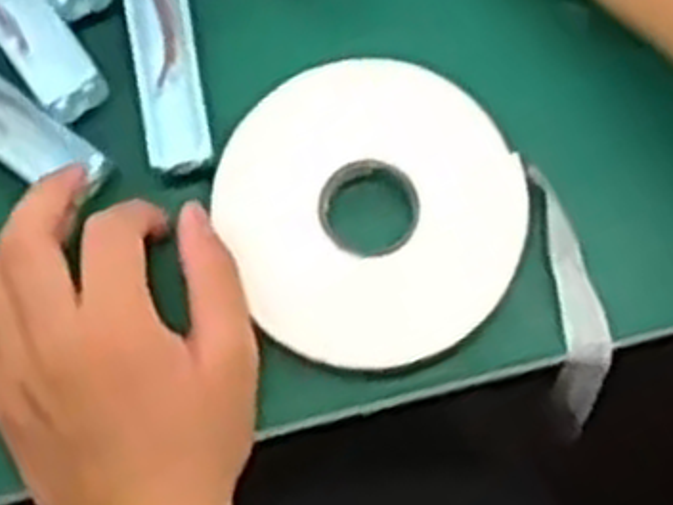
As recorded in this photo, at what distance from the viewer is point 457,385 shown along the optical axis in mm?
616

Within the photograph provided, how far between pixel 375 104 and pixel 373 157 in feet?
0.076

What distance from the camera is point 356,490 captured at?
2.353ft

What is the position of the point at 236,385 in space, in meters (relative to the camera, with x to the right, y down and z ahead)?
(-0.040, 0.053, 0.586)

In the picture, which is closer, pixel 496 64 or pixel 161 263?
pixel 161 263

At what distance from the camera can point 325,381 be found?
603 mm

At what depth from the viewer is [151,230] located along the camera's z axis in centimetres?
59.1

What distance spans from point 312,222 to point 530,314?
0.099m

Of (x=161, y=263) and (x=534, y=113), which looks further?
(x=534, y=113)

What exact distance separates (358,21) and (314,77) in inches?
2.54

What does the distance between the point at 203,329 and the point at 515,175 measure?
14.6 cm

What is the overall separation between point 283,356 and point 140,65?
139mm

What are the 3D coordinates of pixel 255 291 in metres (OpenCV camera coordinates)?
(-0.034, 0.016, 0.606)

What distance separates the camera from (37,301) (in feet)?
1.869

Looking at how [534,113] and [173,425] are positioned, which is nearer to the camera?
[173,425]

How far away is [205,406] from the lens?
1.894 feet

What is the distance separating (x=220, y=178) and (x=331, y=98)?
2.30 inches

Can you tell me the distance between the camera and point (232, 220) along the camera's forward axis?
2.007 feet

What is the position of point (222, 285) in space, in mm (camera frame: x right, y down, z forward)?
(-46, 13, 594)

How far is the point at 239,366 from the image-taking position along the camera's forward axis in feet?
1.929

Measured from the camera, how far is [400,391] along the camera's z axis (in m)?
0.608
